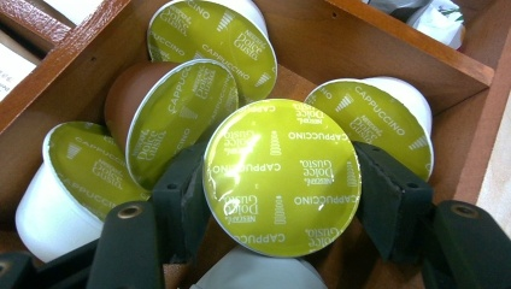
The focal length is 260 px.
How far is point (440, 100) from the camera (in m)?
0.102
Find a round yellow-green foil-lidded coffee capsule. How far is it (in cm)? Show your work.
Position in the image: (282, 171)
Endpoints: (282, 99), (282, 255)
Size in the image = 255 - 99 = 156 px
Actual size ≈ 4.5 cm
Depth = focal length × actual size / size in the image = 260 × 4.5 / 156 = 7.5 cm
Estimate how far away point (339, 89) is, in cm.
9.4
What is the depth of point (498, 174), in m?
0.135
